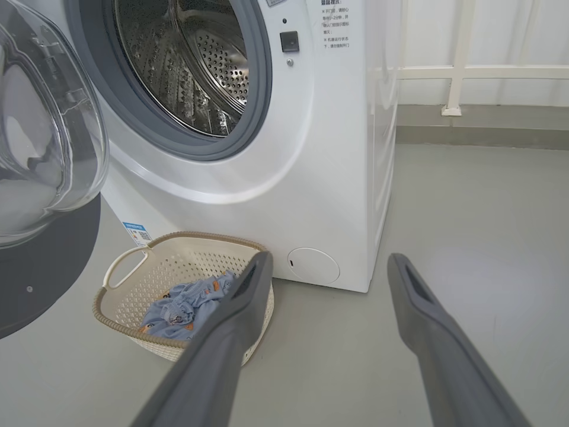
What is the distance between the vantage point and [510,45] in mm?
868

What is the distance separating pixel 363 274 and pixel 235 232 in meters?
0.249

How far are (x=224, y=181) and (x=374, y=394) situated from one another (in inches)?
16.19

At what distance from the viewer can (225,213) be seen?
0.547 metres

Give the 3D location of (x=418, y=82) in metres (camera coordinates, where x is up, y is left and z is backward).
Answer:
(0.497, -0.506, -1.059)

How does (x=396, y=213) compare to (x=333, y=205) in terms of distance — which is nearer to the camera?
(x=333, y=205)

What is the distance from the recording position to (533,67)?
851 mm

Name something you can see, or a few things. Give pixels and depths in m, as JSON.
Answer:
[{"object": "basket", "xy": [179, 261], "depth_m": 0.644}, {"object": "white railing", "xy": [535, 74], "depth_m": 0.854}]

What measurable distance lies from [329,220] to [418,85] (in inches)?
35.30

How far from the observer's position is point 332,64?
31.4 centimetres

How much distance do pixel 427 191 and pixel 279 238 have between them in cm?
50.3

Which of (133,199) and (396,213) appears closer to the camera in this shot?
(133,199)

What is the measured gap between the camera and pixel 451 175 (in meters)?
0.840

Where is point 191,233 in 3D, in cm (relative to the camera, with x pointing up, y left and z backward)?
(-4.1, 18.5, -61.5)

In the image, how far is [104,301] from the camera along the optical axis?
1.705ft

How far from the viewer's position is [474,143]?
3.134 feet

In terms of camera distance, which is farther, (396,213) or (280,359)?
(396,213)

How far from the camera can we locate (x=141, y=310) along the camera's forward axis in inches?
22.59
